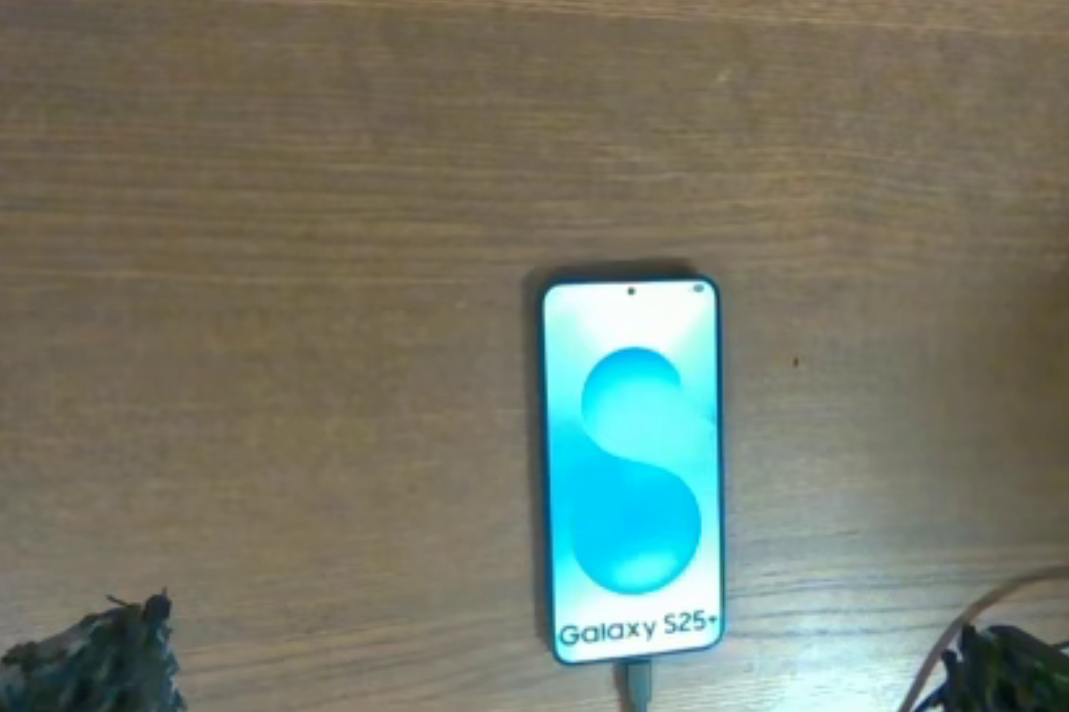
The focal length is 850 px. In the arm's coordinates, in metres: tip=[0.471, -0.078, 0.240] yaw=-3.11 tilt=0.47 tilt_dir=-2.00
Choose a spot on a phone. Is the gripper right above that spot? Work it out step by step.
Phone: pixel (632, 332)
Spot straight below the gripper: (437, 424)
Error right in the image ≈ 0.077 m
Error up in the image ≈ 0.038 m
Image right, in the arm's axes = (cos(yaw), sin(yaw)) = (cos(-3.11), sin(-3.11)) = (-1.000, -0.032)
Image up, in the arm's axes = (-sin(yaw), cos(yaw)) = (0.032, -1.000)
Move = error right · image right + error up · image up = 0.077 · (-1.000, -0.032) + 0.038 · (0.032, -1.000) = (-0.076, -0.040) m
Target = tip + move = (0.471, -0.078) + (-0.076, -0.040) = (0.395, -0.118) m
Distance to move = √((-0.076)² + (-0.040)²) = 0.086 m
Lined up (within 0.02 m)? 0.086 ≥ 0.02, so no
